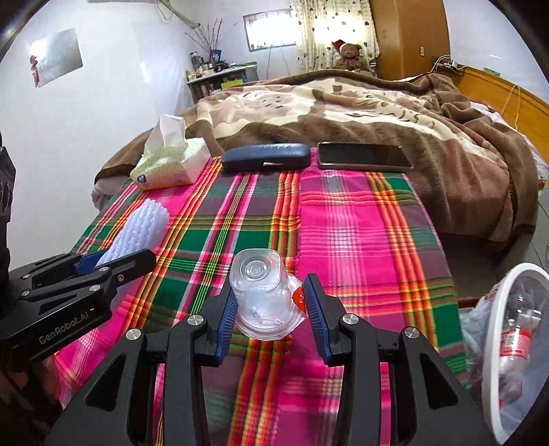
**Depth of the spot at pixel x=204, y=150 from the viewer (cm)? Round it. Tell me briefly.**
37 centimetres.

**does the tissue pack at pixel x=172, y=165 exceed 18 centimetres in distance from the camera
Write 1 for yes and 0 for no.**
1

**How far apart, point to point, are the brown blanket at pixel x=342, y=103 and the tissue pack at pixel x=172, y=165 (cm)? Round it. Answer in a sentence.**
They're about 77 centimetres apart.

